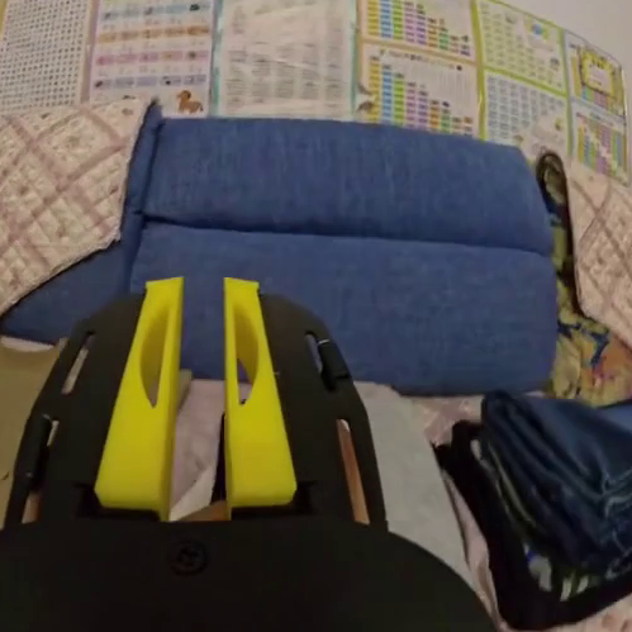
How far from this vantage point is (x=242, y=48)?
1.591 meters

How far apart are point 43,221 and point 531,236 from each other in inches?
79.08

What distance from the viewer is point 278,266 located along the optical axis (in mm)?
1201

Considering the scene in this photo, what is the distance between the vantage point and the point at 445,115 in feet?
6.216

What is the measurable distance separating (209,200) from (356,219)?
539mm

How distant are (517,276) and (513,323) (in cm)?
19.1

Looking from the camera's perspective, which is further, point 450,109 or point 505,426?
point 450,109

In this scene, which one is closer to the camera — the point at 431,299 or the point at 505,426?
the point at 505,426

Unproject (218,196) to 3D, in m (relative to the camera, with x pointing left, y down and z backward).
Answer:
(0.340, -0.431, -1.208)

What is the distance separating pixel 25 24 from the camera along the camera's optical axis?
1.255 meters

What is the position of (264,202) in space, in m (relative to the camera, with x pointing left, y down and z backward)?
(0.175, -0.406, -1.229)

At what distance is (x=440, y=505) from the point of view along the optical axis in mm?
825

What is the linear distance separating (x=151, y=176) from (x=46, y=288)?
60.5 cm

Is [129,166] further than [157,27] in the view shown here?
No

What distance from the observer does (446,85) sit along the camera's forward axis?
6.044 ft

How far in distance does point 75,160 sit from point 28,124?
36.5 centimetres

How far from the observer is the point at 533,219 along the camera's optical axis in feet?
4.753

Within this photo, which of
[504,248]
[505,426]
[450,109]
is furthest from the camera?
[450,109]

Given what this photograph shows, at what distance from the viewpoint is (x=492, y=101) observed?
191.6cm

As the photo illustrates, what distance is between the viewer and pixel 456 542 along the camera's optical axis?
737mm

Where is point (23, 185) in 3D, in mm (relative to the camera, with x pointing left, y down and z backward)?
(1116, -513, -1009)

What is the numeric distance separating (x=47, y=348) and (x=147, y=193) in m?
0.730

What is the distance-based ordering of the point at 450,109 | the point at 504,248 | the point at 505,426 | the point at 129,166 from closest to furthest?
the point at 505,426 < the point at 129,166 < the point at 504,248 < the point at 450,109
